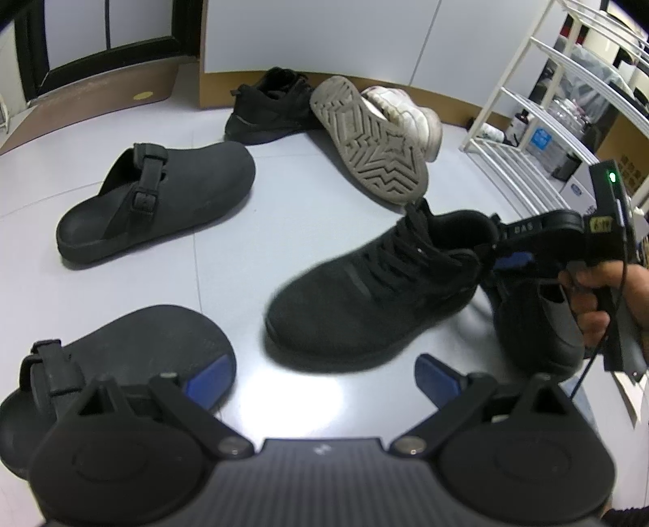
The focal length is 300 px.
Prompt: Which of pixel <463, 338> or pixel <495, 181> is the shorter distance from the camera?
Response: pixel <463, 338>

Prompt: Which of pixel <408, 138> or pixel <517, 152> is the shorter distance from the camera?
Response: pixel <408, 138>

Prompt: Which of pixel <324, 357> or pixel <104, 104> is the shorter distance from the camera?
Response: pixel <324, 357>

